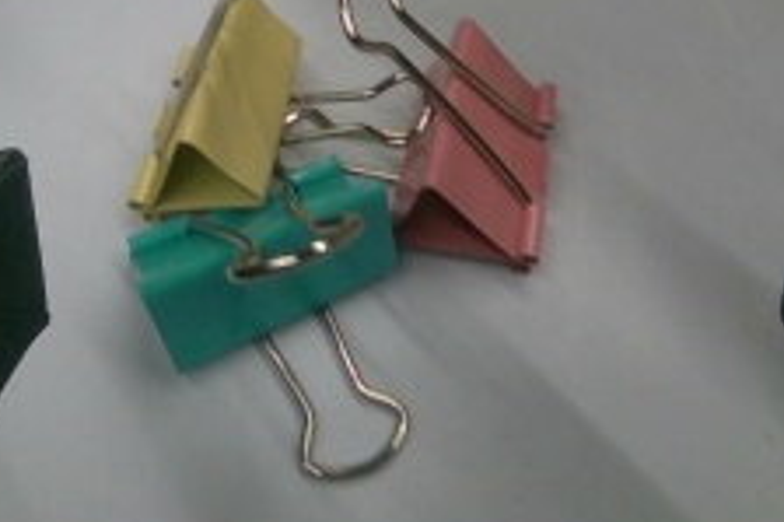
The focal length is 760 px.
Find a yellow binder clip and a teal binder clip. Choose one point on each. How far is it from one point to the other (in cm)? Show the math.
Yellow binder clip: at (208, 162), depth ~ 12.9 cm
Teal binder clip: at (243, 268), depth ~ 12.0 cm
Offset in the image plane ~ 1.8 cm
Depth offset = 12.9 - 12.0 = 0.9 cm
Total distance = sqrt(offset in the image plane**2 + depth offset**2) = sqrt(1.8**2 + 0.9**2) = 2.0 cm
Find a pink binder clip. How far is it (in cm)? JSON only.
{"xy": [477, 162], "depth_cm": 13.3}
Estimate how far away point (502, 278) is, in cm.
13.7
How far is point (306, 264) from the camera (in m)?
0.123
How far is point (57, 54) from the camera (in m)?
0.178
